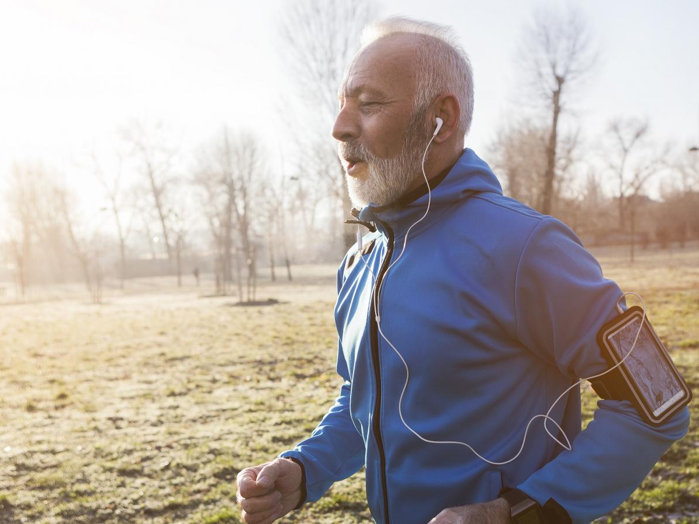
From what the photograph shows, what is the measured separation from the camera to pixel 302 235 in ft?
191

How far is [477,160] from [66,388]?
9094 mm

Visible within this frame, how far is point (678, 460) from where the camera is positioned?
191 inches

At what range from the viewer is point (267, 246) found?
50433 millimetres

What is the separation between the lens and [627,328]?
1.28 meters

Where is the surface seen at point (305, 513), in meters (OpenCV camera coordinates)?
(-0.31, 1.82, 4.43)

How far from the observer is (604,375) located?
1305 millimetres

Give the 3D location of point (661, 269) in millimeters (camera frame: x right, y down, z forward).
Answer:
(14528, 363, 27592)

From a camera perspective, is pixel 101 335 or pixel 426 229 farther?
pixel 101 335

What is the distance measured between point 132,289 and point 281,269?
14.0 meters

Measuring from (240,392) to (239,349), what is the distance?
381 cm

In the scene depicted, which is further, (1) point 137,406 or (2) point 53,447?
(1) point 137,406

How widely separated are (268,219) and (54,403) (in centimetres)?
4473

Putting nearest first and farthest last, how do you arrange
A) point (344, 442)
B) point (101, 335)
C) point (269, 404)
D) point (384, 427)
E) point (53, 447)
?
point (384, 427) → point (344, 442) → point (53, 447) → point (269, 404) → point (101, 335)

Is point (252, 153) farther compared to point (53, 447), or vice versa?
point (252, 153)

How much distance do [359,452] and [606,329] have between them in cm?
95

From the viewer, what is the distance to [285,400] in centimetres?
758

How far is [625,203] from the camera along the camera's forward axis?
60830 millimetres

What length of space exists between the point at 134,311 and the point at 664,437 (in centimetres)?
2444

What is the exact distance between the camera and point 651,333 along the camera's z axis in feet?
4.39

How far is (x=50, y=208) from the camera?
202 feet

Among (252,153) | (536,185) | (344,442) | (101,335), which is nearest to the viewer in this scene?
(344,442)

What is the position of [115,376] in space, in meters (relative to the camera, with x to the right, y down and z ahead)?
(-3.76, 1.85, 10.05)
